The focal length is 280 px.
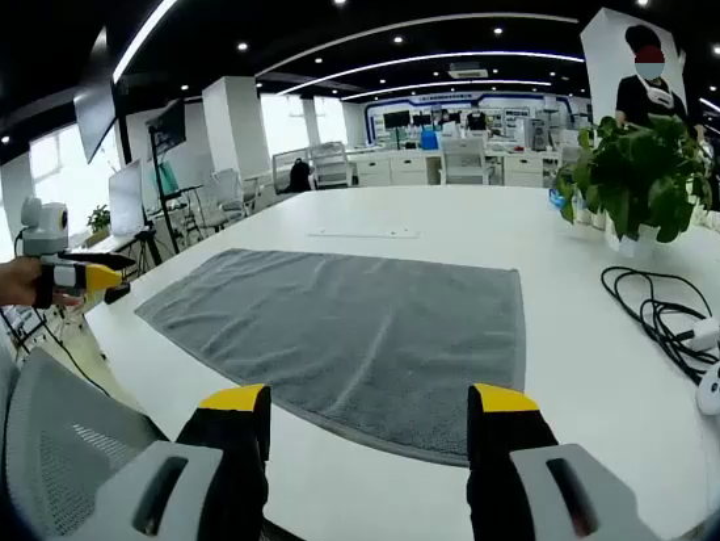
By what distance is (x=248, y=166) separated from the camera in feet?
13.736

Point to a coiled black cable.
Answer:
(655, 313)

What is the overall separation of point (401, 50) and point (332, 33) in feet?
5.276

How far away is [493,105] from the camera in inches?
203.25

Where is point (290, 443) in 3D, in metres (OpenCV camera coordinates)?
(-0.064, 0.160, 0.215)

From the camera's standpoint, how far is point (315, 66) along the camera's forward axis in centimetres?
437.7

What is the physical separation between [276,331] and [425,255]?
0.307 m

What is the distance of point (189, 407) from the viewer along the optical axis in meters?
0.250

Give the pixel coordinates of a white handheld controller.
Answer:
(718, 385)

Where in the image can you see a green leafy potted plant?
[641, 175]

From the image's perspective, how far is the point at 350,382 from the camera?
275 millimetres

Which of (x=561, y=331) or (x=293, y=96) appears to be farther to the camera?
(x=293, y=96)

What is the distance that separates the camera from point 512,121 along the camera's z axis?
5.100 metres

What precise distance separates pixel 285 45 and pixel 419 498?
493.4cm

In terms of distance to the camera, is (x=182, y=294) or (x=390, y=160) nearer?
(x=182, y=294)

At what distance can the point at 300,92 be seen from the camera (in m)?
5.525

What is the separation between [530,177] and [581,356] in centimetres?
259.9

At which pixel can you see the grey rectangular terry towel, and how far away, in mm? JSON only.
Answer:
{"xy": [353, 332], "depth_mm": 349}

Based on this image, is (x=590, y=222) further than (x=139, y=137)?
No

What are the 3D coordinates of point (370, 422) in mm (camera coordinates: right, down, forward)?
(10, 140, 229)

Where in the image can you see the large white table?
(609,405)

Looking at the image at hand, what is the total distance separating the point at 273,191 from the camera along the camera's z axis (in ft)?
11.005

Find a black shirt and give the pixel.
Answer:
(648, 83)
